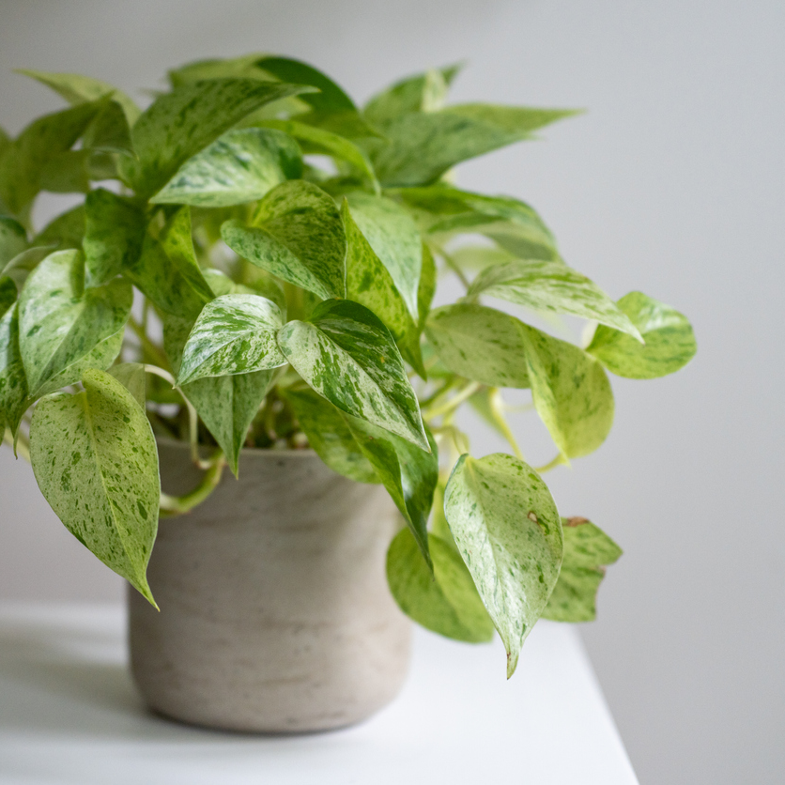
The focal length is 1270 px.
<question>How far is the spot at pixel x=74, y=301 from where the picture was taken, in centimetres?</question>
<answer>52.8 cm.</answer>
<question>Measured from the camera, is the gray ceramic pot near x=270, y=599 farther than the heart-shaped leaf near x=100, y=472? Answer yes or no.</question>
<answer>Yes.</answer>
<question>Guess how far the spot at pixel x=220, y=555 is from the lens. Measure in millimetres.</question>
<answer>629 mm.</answer>
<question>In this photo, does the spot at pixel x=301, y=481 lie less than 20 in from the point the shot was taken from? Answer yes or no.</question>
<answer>No.</answer>
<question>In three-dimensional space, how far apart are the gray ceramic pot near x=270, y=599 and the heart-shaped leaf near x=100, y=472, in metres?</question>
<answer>0.170 m.</answer>
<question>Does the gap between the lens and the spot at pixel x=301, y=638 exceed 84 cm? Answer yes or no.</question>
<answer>No.</answer>
